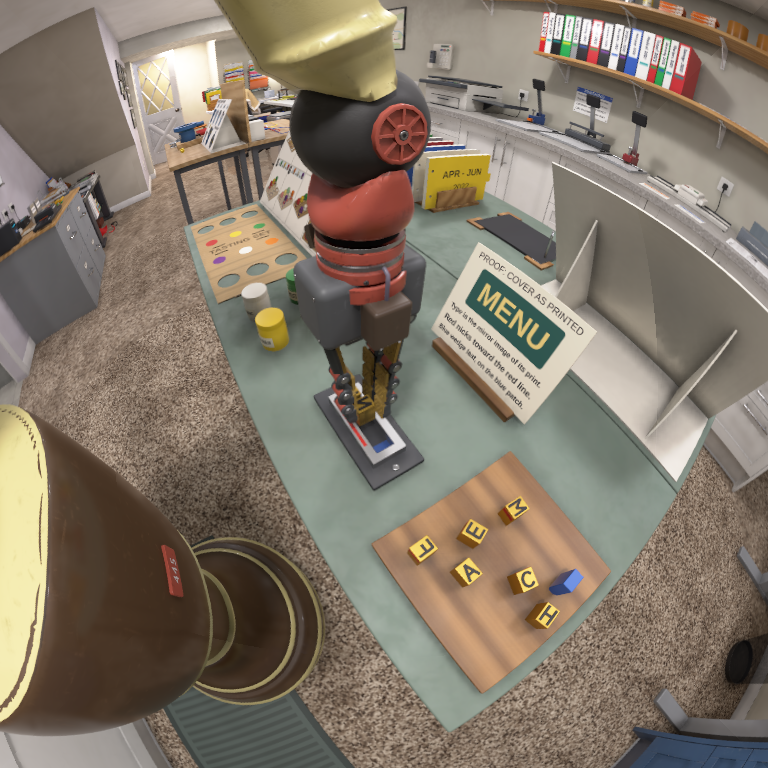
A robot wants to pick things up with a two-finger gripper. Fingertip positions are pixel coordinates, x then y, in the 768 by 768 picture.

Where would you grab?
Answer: [[522, 604], [555, 626]]

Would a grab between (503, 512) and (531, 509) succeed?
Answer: No

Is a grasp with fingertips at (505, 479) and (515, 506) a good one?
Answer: No

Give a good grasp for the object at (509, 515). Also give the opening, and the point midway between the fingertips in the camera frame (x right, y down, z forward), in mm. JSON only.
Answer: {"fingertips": [[495, 496], [525, 530]], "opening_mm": 51, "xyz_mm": [138, 141, 346]}

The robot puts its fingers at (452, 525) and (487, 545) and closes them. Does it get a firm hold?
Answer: Yes

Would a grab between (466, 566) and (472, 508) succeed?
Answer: No

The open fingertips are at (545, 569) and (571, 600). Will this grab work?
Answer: Yes

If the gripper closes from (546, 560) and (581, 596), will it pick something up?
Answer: Yes

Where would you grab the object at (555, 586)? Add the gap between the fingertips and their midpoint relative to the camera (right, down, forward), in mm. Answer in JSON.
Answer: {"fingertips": [[548, 573], [570, 594]], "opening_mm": 37, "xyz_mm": [184, 210, 291]}

